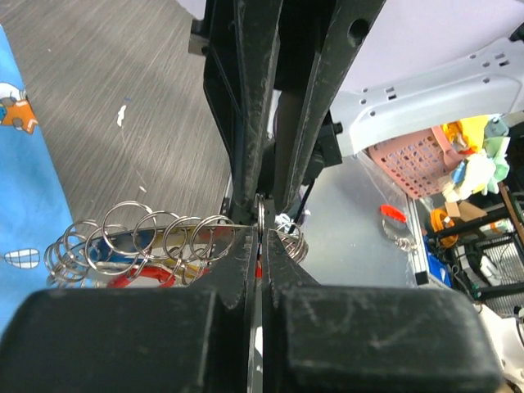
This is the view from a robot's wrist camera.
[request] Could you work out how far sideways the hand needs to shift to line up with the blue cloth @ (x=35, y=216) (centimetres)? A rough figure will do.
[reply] 18 to the left
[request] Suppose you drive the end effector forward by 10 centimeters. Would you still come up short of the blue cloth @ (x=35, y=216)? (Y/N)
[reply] N.
